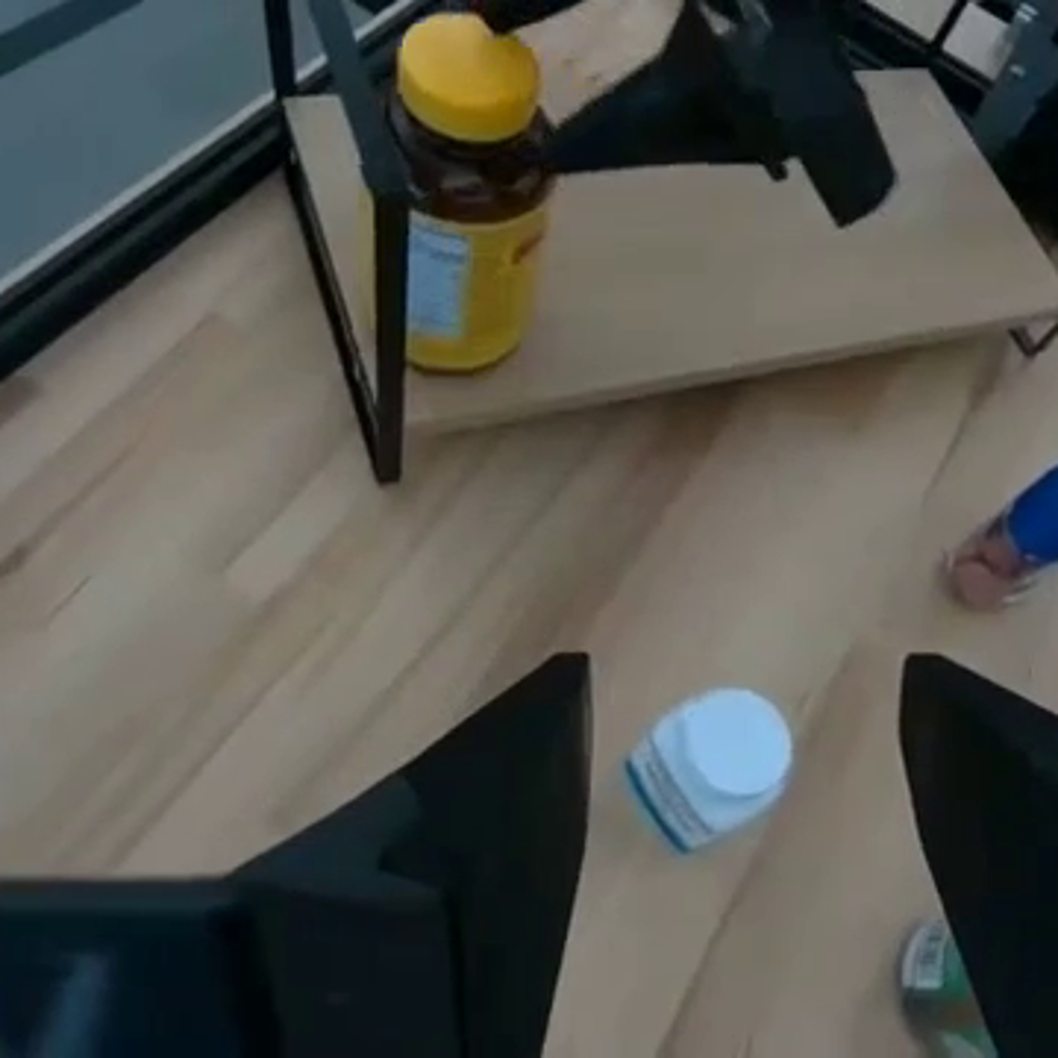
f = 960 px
Carrying the bottle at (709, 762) to the yellow cap at (468, 69) means a horizontal move to the left in the frame.
The bottle is the target; the vertical direction the yellow cap at (468, 69) needs to travel in the image is down.
